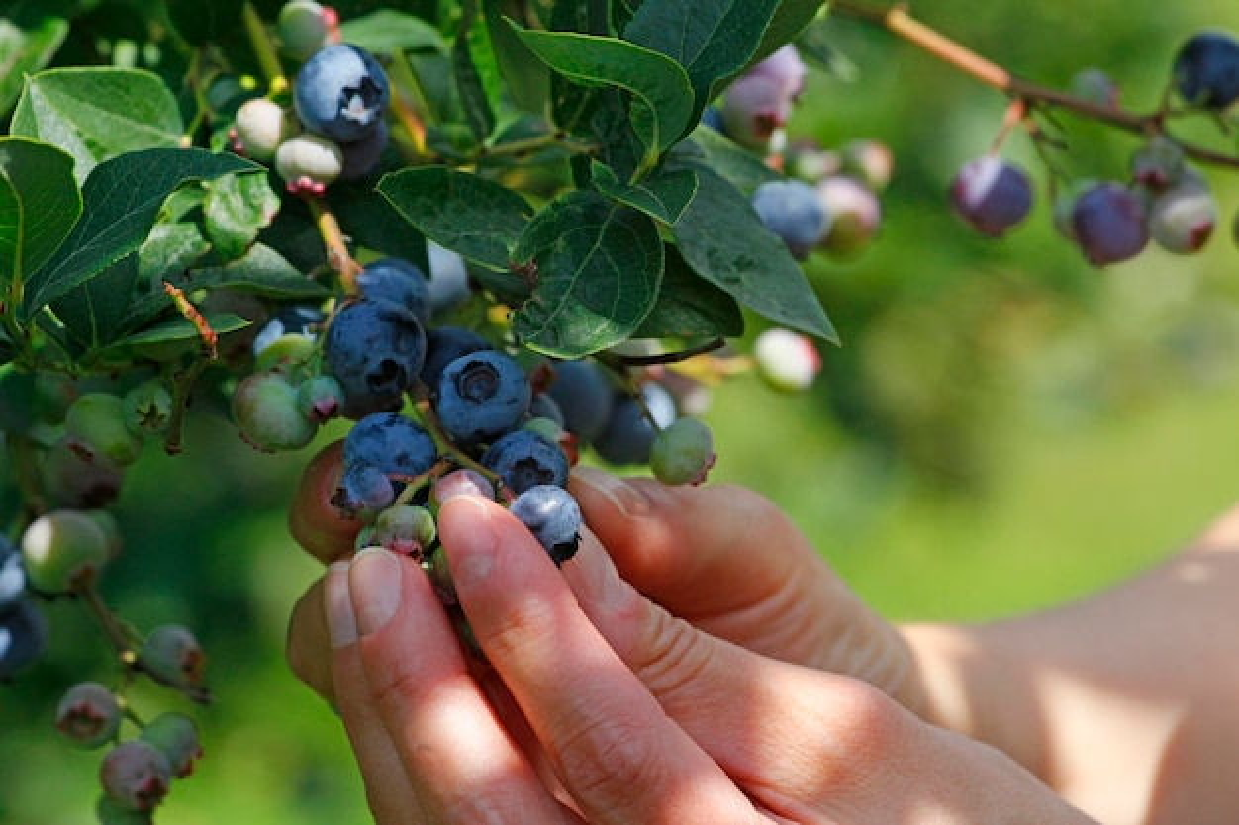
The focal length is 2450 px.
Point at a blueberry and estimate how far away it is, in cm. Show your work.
Position in the image: (375, 353)
Edge pixels: (369, 412), (379, 299)
Size in the image = sqrt((379 - 369)^2 + (412 - 299)^2) = 113 px
Physical size ≈ 1.6 cm
Depth = focal length * physical size / size in the image = 2450 * 1.6 / 113 = 34.7 cm
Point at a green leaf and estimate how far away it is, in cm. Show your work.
Position in the image: (119, 216)
Edge pixels: (22, 307), (200, 149)
Size in the image = sqrt((200 - 22)^2 + (307 - 149)^2) = 238 px
Physical size ≈ 3.3 cm
Depth = focal length * physical size / size in the image = 2450 * 3.3 / 238 = 34.0 cm
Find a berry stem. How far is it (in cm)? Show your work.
Position in the image: (335, 244)
Edge pixels: (315, 198), (355, 293)
Size in the image = sqrt((355 - 315)^2 + (293 - 198)^2) = 103 px
Physical size ≈ 1.6 cm
Depth = focal length * physical size / size in the image = 2450 * 1.6 / 103 = 38.1 cm
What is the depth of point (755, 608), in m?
0.460
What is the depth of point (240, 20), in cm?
40.3
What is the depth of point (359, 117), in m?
0.371
